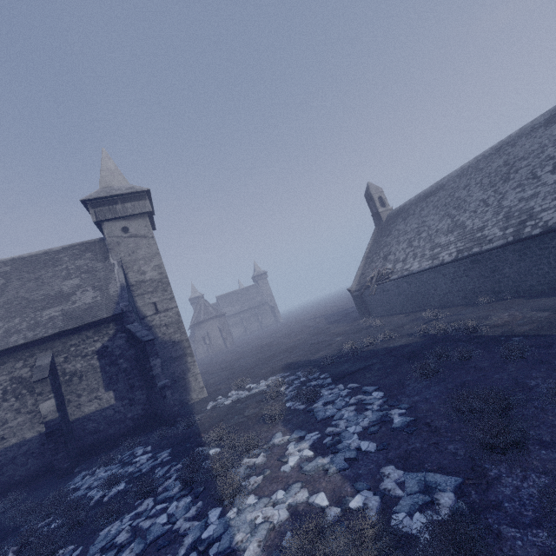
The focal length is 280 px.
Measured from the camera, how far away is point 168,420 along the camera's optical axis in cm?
1498

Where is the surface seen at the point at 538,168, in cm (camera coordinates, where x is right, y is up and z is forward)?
(1396, 585, 1491)

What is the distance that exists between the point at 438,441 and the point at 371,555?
2983mm

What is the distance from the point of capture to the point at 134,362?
16125 millimetres

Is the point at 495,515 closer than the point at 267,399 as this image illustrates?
Yes

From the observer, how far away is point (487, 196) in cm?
1722

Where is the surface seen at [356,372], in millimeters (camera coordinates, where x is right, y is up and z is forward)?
(3511, -4209, 12414)

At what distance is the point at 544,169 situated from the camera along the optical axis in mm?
14531

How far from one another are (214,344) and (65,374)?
44.1 metres

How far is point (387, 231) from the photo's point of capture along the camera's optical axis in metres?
27.2

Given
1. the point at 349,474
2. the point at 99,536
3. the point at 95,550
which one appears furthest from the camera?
the point at 99,536

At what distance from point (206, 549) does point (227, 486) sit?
59.7 inches

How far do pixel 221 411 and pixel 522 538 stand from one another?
12716 mm

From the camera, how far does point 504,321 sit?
11.7 meters

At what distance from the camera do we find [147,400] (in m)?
15.9

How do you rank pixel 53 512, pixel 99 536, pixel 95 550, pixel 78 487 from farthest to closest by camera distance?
1. pixel 78 487
2. pixel 53 512
3. pixel 99 536
4. pixel 95 550

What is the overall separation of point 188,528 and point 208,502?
1.93ft

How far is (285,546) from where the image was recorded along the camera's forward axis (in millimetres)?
4754

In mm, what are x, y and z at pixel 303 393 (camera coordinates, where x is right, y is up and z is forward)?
(1039, -4668, 11273)

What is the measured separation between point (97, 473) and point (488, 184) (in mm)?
26121

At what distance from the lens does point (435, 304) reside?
19.6 metres

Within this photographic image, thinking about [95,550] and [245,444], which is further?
[245,444]

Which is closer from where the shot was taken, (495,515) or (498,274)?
(495,515)
